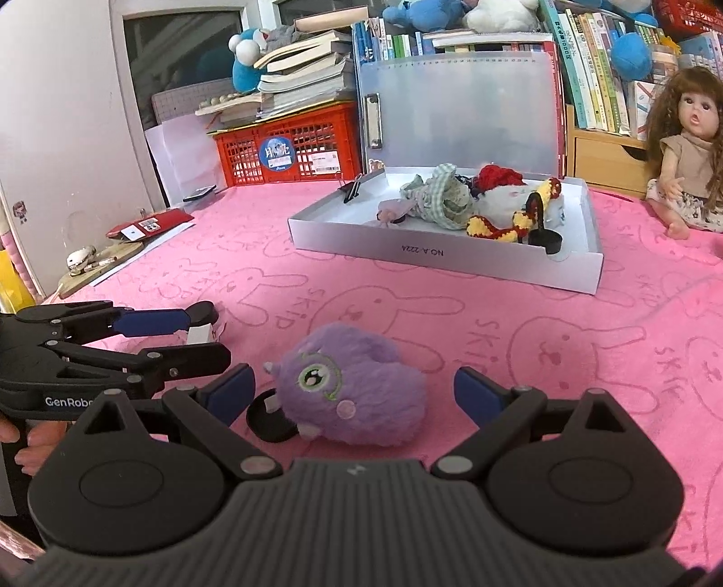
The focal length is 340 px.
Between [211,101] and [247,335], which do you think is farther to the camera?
[211,101]

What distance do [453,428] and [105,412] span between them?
0.145 metres

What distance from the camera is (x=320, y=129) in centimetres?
57.1

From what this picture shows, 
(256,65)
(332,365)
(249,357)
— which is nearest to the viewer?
(332,365)

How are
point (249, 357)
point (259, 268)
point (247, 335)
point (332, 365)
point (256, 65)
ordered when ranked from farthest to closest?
point (256, 65) > point (259, 268) > point (247, 335) > point (249, 357) > point (332, 365)

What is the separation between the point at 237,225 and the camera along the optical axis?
470mm

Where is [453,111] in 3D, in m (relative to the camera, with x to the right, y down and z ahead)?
(0.149, -0.276, 0.461)

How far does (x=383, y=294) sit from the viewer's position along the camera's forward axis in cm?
25.6

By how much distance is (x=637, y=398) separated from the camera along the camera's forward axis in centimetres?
13.1

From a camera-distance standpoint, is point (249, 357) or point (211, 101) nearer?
point (249, 357)

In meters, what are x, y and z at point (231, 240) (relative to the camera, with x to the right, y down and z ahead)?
(-0.165, -0.062, 0.415)

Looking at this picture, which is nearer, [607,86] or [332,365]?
[332,365]

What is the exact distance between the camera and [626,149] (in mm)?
347

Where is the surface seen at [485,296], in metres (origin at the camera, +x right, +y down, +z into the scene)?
(0.092, 0.006, 0.232)

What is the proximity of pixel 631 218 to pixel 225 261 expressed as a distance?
1.602 feet

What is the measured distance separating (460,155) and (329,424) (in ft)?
1.560

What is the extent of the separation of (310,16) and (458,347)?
0.648 meters

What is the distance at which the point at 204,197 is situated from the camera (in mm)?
631

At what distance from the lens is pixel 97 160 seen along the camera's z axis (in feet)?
1.548

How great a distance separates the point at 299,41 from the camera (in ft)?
1.675

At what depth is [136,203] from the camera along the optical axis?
1.884 feet

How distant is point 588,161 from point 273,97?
0.572m

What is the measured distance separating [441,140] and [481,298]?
35.8 cm
